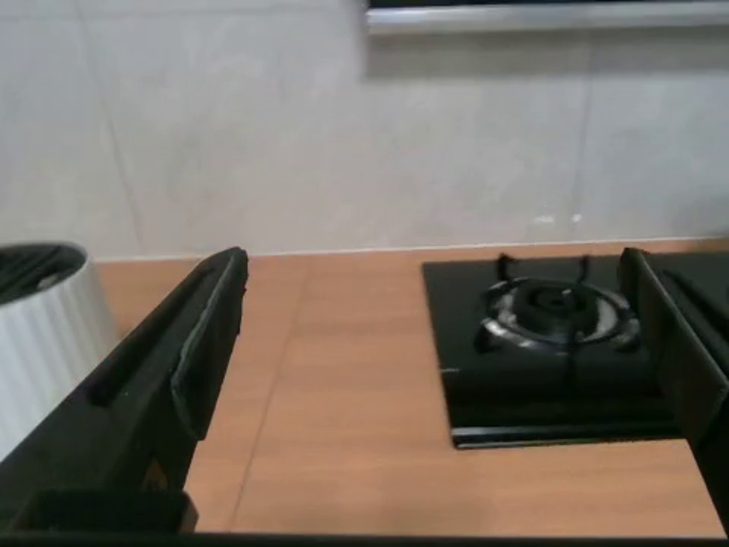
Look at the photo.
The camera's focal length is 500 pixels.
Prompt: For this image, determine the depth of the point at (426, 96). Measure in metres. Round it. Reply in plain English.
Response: Roughly 0.78 metres from the viewpoint.

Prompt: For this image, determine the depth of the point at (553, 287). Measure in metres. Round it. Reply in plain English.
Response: Roughly 0.69 metres from the viewpoint.

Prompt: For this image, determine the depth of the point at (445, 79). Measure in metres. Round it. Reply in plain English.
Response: Roughly 0.77 metres from the viewpoint.

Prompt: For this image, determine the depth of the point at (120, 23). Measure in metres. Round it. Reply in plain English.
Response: Roughly 0.75 metres from the viewpoint.

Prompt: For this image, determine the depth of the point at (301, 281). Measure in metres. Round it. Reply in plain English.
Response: Roughly 0.77 metres from the viewpoint.

